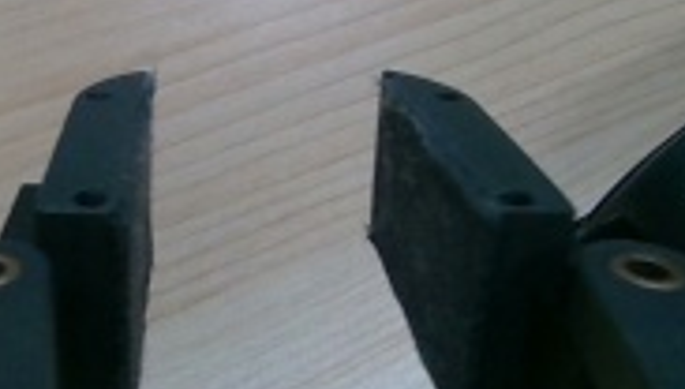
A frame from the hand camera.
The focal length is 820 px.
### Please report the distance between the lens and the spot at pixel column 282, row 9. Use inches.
About 9.9in.

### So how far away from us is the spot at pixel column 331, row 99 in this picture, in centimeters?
Depth: 23.3cm.

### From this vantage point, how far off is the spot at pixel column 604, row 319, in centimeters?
7.1cm from the camera.

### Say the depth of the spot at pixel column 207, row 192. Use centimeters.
Roughly 20.8cm.

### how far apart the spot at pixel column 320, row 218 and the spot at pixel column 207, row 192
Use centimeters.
Around 2.9cm.

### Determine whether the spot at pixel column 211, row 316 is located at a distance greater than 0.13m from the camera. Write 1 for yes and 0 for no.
1

